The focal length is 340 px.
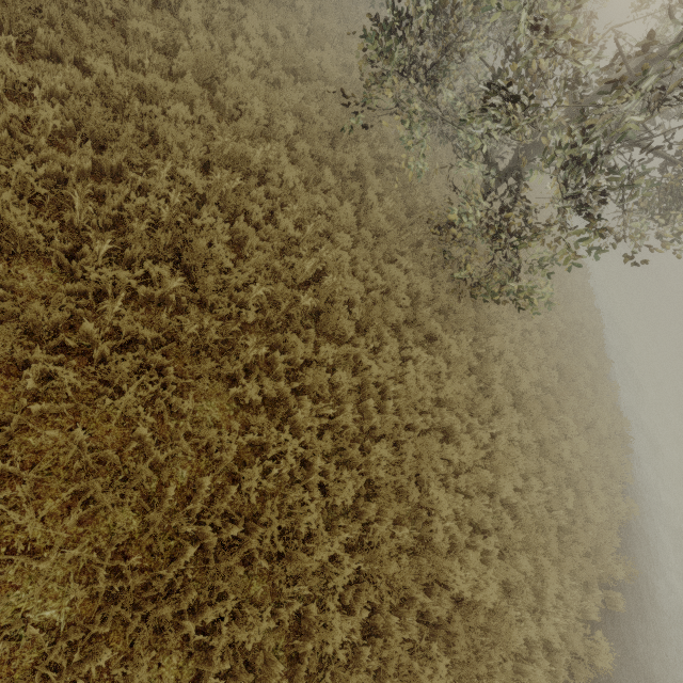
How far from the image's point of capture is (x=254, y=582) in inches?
172

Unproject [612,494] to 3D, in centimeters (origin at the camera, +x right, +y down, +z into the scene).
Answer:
(960, 543, 1212)

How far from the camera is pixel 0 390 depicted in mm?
3621

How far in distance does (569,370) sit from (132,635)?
47.7ft

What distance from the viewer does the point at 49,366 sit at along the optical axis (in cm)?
368

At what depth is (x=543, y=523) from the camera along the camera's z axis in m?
8.34

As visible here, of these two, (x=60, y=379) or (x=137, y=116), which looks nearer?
(x=60, y=379)

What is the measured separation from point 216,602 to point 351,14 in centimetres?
1893

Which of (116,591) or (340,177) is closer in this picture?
(116,591)

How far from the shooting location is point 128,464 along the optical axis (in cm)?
404

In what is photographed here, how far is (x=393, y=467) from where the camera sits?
20.6 ft

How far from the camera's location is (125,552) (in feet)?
12.2

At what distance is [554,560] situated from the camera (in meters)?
8.13

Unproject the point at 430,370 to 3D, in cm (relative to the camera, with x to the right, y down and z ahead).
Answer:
(210, 69, 804)

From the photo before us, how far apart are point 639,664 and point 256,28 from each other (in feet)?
65.0

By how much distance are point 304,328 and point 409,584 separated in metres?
4.48

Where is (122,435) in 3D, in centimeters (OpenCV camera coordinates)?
(-263, 113, 410)

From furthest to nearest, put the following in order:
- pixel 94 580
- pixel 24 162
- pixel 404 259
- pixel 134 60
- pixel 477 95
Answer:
pixel 477 95, pixel 404 259, pixel 134 60, pixel 24 162, pixel 94 580

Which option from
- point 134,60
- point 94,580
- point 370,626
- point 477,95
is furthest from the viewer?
point 477,95

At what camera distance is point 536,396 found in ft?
37.8

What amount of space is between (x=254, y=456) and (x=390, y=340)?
389 cm

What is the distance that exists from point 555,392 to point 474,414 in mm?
5488

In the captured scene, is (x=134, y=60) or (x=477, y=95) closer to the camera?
(x=134, y=60)
